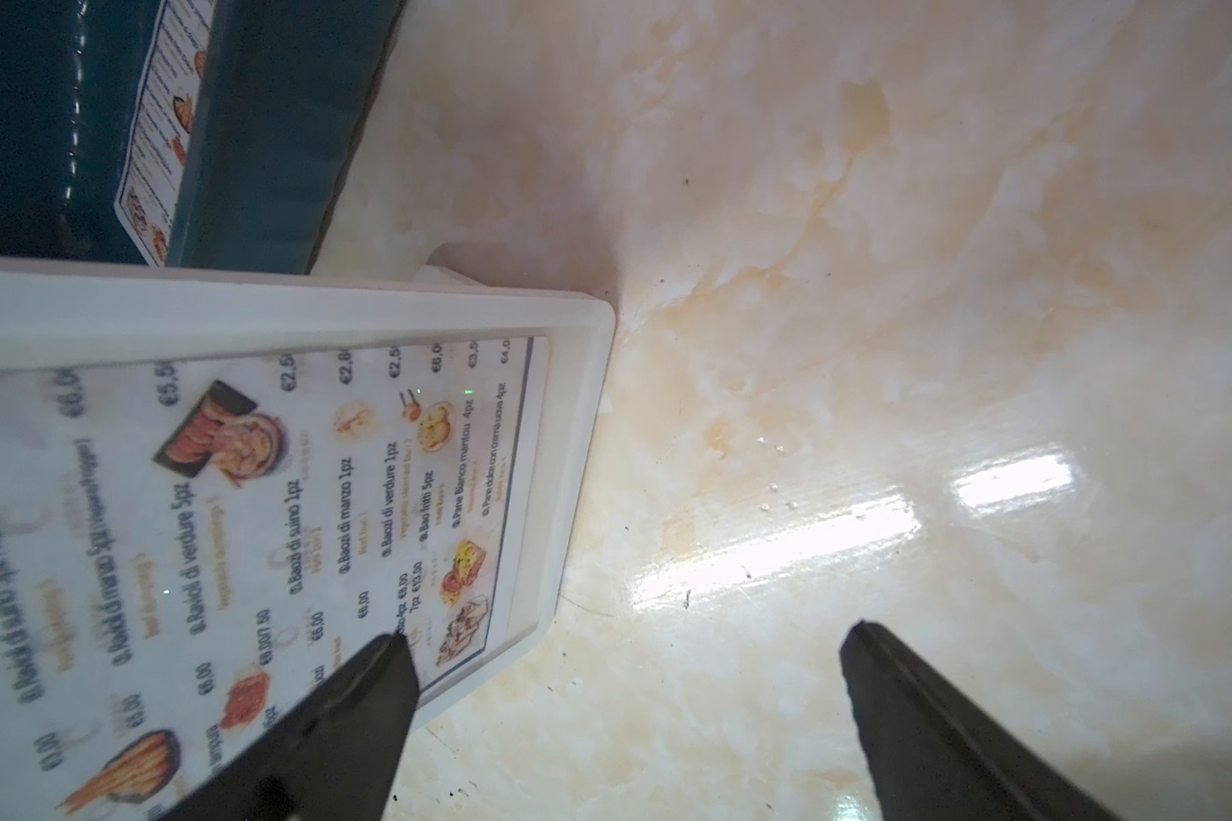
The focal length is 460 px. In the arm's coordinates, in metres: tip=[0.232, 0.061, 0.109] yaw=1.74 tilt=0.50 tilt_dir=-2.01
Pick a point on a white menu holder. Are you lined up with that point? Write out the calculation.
White menu holder: at (109, 295)
Where the gripper would land: (738, 478)
Error right in the image: about -0.082 m
Error up in the image: about 0.067 m
Image right, in the arm's axes = (cos(yaw), sin(yaw)) = (cos(1.74), sin(1.74)) = (-0.168, 0.986)
Image up, in the arm's axes = (-sin(yaw), cos(yaw)) = (-0.986, -0.168)
Move = error right * image right + error up * image up = -0.082 * (-0.168, 0.986) + 0.067 * (-0.986, -0.168) = (-0.052, -0.092) m
Goal = tip + move = (0.232, 0.061) + (-0.052, -0.092) = (0.180, -0.031) m
Distance to move = sqrt((-0.052)^2 + (-0.092)^2) = 0.106 m
Lined up (within 0.02 m)? 0.106 >= 0.02, so no
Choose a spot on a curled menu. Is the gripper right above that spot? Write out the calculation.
Curled menu: at (242, 514)
Where the gripper would land: (738, 478)
Error right in the image: about -0.095 m
Error up in the image: about 0.018 m, ignoring height (the point only appears below the landing spot because of the viewpoint)
Image right, in the arm's axes = (cos(yaw), sin(yaw)) = (cos(1.74), sin(1.74)) = (-0.168, 0.986)
Image up, in the arm's axes = (-sin(yaw), cos(yaw)) = (-0.986, -0.168)
Move = error right * image right + error up * image up = -0.095 * (-0.168, 0.986) + 0.018 * (-0.986, -0.168) = (-0.002, -0.097) m
Goal = tip + move = (0.232, 0.061) + (-0.002, -0.097) = (0.230, -0.036) m
Distance to move = sqrt((-0.002)^2 + (-0.097)^2) = 0.097 m
Lined up (within 0.02 m)? 0.097 >= 0.02, so no
